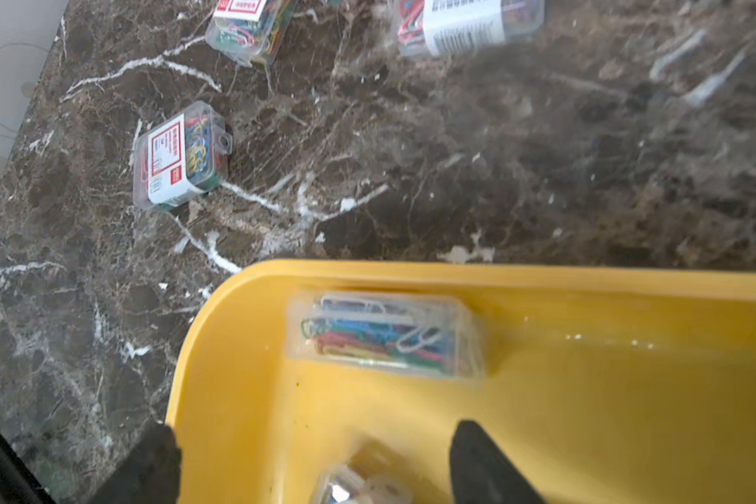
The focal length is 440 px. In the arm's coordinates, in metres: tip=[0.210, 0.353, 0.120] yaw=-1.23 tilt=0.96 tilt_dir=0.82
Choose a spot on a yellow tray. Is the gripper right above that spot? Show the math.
Yellow tray: pixel (714, 414)
Where the gripper would land: (460, 410)
Offset right in the picture ~ 0.080 m
Offset up in the picture ~ 0.004 m
Picture right, in the arm's axes = (cos(yaw), sin(yaw)) = (cos(-1.23), sin(-1.23)) = (0.334, -0.942)
Picture up, in the arm's axes = (-sin(yaw), cos(yaw)) = (0.942, 0.334)
Move = offset right * picture right + offset up * picture up = 0.080 * (0.334, -0.942) + 0.004 * (0.942, 0.334) = (0.030, -0.074) m
Target = tip + move = (0.210, 0.353) + (0.030, -0.074) = (0.240, 0.279) m
Distance to move = sqrt(0.030**2 + (-0.074)**2) = 0.080 m
Lined up (within 0.02 m)? 0.080 >= 0.02, so no
